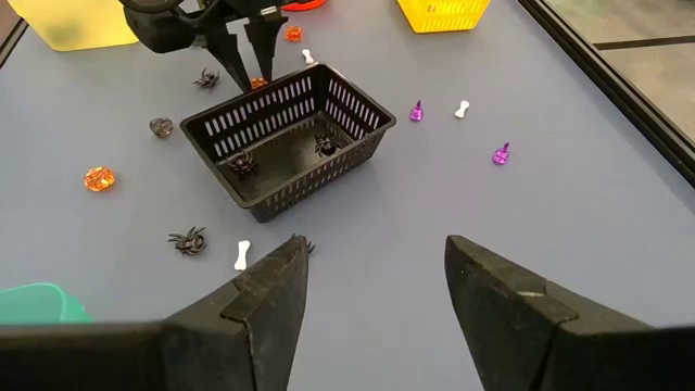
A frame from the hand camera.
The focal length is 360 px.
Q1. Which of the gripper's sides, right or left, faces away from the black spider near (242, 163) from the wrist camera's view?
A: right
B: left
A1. A

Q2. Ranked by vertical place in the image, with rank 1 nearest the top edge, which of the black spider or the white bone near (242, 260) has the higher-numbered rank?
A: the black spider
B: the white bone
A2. B

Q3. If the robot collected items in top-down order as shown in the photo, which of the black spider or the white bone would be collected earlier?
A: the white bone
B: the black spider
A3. B

